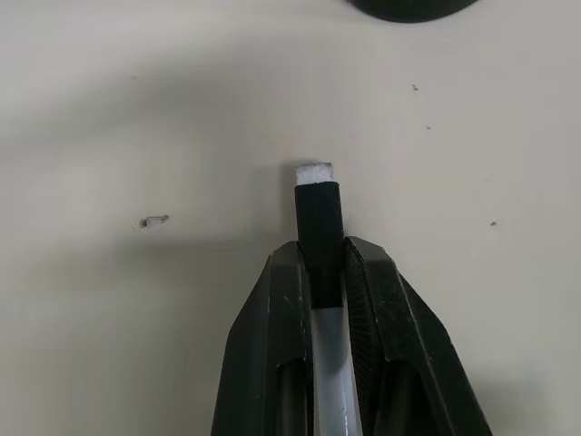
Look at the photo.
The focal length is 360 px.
* **the point at [268, 42] distance from lens (m):** 0.120
* **3D dist the black cap near [318, 238] to the point at [445, 188] (m):** 0.040
* **the black cap near [318, 238]/the point at [83, 220] closer to camera:** black cap near [318, 238]
* **the point at [257, 287] depth estimate (m):** 0.074
* **farther item, the point at [392, 352] vs the point at [377, 209]:** point at [377, 209]
